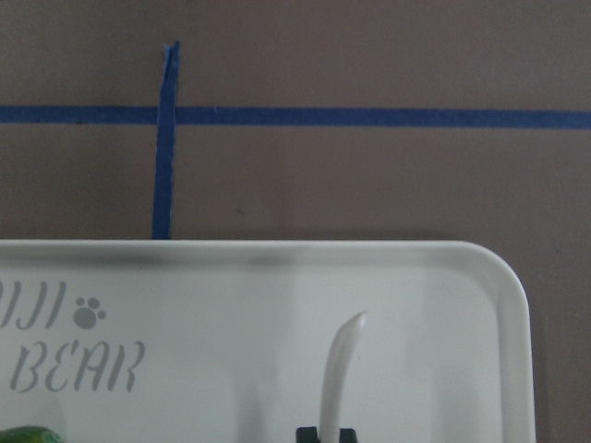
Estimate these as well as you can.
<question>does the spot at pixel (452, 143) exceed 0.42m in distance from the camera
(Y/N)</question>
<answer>N.</answer>
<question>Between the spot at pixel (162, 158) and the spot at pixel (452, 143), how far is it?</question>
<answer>Approximately 0.15m.</answer>
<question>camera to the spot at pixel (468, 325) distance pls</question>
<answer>Approximately 0.21m.</answer>
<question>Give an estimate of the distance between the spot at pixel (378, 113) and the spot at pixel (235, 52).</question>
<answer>Approximately 0.08m.</answer>
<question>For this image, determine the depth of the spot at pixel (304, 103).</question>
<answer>Approximately 0.23m.</answer>
